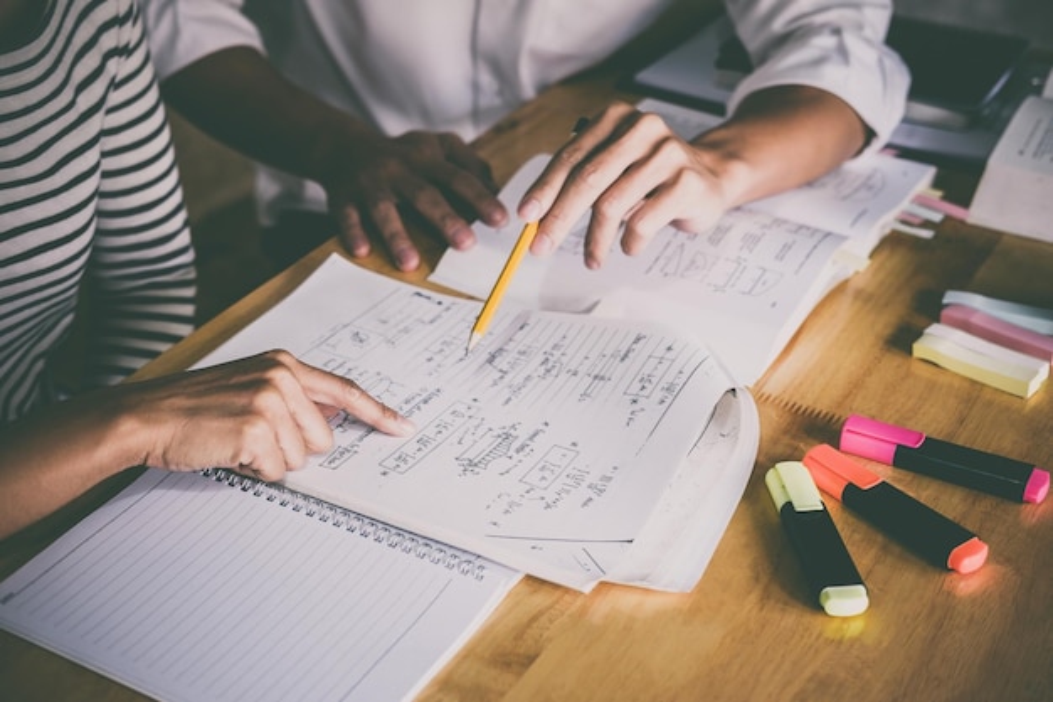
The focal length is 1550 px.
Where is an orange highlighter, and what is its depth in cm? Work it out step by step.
Position in the image: (895, 510)
Edge pixels: (804, 455), (981, 564)
Size in pixels = sqrt((981 - 804)**2 + (564 - 455)**2) = 208 px
Real size ~ 10.0 cm
Depth = focal length * real size / size in pixels = 1550 * 10.0 / 208 = 74.5 cm
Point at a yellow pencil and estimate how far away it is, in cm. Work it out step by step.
Position in the image: (502, 285)
Edge pixels: (466, 352), (534, 223)
Size in pixels = sqrt((534 - 466)**2 + (352 - 223)**2) = 146 px
Real size ~ 7.9 cm
Depth = focal length * real size / size in pixels = 1550 * 7.9 / 146 = 83.9 cm
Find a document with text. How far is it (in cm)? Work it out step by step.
Position in the image: (503, 423)
Edge pixels: (221, 347), (740, 483)
Size in pixels = sqrt((740 - 221)**2 + (483 - 347)**2) = 537 px
Real size ~ 27.5 cm
Depth = focal length * real size / size in pixels = 1550 * 27.5 / 537 = 79.4 cm
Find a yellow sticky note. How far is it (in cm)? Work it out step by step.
Position in the image: (981, 361)
Edge pixels: (919, 339), (1043, 381)
Size in pixels = sqrt((1043 - 919)**2 + (381 - 339)**2) = 131 px
Real size ~ 7.2 cm
Depth = focal length * real size / size in pixels = 1550 * 7.2 / 131 = 85.2 cm
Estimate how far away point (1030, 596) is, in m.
0.72
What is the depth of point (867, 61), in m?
1.06
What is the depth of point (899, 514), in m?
0.75
